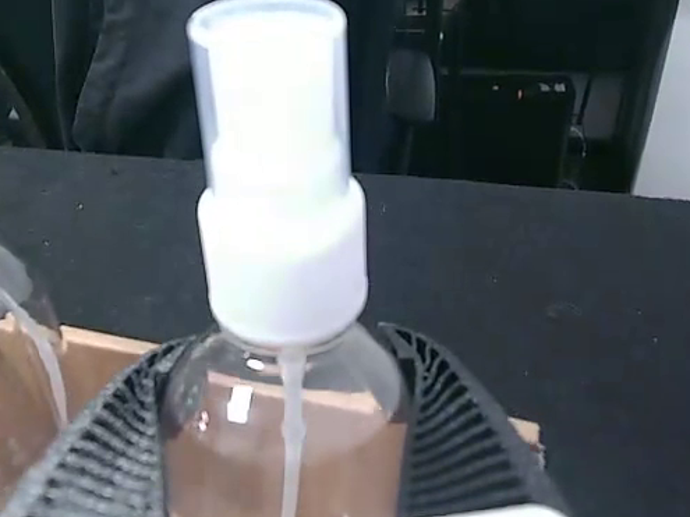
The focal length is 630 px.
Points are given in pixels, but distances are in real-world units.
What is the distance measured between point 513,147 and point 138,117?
4.326 feet

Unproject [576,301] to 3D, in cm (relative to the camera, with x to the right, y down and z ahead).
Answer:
(8.5, 1.6, 23.9)

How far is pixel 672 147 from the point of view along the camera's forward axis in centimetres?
153.6

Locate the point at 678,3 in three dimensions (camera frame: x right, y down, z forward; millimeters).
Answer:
(719, -552, 1379)

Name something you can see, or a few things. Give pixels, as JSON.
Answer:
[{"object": "clear bottle", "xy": [280, 466]}]

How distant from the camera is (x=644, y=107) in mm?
1530

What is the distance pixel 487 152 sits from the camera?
167.5cm

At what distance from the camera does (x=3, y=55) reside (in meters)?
0.596

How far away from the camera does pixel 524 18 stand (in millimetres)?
1471

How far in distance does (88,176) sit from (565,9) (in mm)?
1382

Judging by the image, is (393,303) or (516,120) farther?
(516,120)

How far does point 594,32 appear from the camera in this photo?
4.811ft

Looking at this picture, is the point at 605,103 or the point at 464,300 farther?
the point at 605,103

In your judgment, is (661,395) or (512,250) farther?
(512,250)

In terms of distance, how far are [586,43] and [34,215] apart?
146.0 centimetres

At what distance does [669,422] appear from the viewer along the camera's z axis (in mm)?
195

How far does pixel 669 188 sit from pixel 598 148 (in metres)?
0.195

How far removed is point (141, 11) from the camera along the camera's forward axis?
488 millimetres
